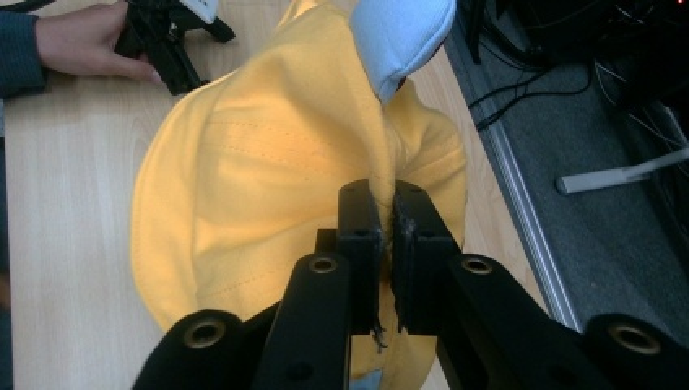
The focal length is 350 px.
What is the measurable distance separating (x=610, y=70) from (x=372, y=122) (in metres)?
2.136

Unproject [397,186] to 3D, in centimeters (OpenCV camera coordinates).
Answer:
(1.7, -0.3, 11.0)

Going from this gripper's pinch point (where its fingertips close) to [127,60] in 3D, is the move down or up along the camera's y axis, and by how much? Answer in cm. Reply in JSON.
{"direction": "up", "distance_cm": 15.6}

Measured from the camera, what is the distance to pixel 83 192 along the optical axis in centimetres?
37.9

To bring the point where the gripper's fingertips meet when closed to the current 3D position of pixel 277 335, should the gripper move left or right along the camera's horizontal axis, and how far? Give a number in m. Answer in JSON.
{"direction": "left", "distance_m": 0.019}

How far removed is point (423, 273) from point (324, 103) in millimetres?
69

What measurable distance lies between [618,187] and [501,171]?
0.572 m

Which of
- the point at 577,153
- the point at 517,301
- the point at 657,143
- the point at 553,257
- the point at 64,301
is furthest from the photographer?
the point at 657,143

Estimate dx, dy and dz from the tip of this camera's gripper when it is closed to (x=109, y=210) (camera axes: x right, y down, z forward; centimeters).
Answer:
(-26.3, 1.1, 26.9)

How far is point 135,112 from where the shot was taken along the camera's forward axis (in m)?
0.421

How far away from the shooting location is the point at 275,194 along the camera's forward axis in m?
0.136

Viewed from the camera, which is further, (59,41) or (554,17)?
(554,17)

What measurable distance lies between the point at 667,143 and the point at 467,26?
41.97 inches

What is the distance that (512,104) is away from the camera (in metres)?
1.451

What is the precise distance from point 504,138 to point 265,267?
4.750 ft

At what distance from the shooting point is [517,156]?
137.3 centimetres

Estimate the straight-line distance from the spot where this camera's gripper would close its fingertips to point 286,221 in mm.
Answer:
38

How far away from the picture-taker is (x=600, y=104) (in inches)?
63.11

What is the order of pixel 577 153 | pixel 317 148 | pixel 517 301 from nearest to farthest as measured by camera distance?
pixel 517 301
pixel 317 148
pixel 577 153

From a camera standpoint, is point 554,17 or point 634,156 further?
point 634,156

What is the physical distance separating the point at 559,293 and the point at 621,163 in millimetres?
718

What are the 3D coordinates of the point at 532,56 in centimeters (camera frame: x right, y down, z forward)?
(81.8, -60.3, 152.6)

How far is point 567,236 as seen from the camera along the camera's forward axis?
4.316 feet

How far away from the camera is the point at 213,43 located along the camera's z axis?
1.609 ft

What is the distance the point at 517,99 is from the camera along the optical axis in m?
1.465

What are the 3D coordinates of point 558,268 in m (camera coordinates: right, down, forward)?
(0.769, 0.267, 1.260)

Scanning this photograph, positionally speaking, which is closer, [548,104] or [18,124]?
[18,124]
